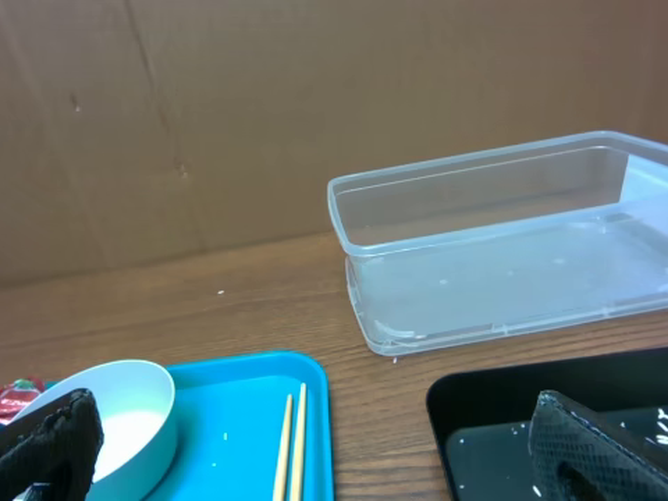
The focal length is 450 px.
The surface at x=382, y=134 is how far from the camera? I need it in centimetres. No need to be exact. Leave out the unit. 59
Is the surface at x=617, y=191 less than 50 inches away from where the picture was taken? yes
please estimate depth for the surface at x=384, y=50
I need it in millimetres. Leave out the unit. 541
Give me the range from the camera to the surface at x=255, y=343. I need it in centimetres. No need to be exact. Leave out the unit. 43
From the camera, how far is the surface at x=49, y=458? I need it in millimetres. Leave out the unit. 76
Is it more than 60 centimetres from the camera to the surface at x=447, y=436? no
